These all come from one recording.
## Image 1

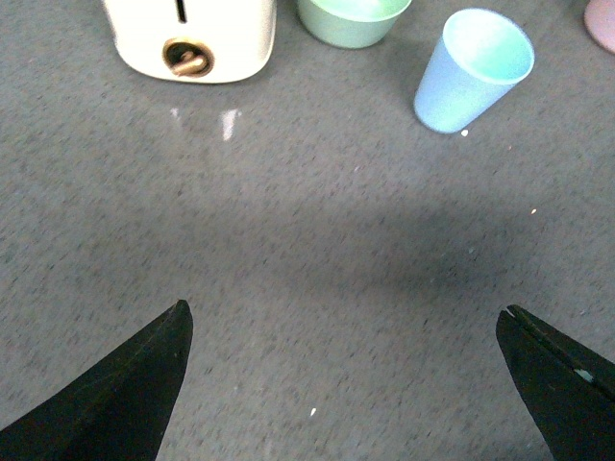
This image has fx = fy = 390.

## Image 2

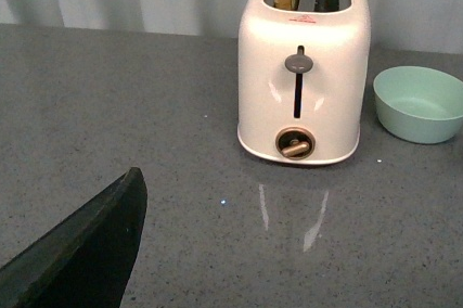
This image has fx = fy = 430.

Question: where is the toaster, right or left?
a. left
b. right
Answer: b. right

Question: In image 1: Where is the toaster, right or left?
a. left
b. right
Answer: a. left

